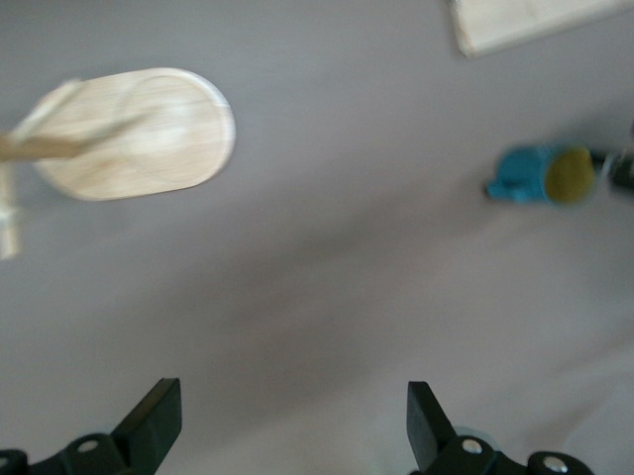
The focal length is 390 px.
the surface at (170, 101) distance from the cup at (544, 175): 453 millimeters
the surface at (361, 441) distance from the surface at (302, 36): 596 millimeters
the surface at (20, 342) distance from the surface at (522, 298): 712 millimeters
the surface at (299, 35) distance from the surface at (365, 453): 623 millimeters
the cup at (544, 175) depth: 463 millimeters
the surface at (170, 101) depth value: 441 millimeters
